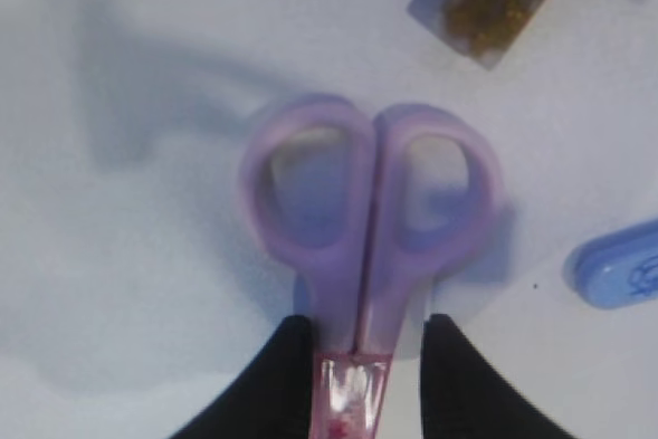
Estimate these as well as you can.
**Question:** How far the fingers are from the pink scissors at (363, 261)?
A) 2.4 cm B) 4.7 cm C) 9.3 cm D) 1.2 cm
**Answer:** A)

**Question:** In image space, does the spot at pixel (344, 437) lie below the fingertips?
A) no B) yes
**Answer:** B)

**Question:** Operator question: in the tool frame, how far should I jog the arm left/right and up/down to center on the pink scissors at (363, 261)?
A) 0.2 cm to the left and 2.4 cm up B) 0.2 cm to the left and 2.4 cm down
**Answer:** A)

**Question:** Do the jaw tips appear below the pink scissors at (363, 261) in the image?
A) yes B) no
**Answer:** A)

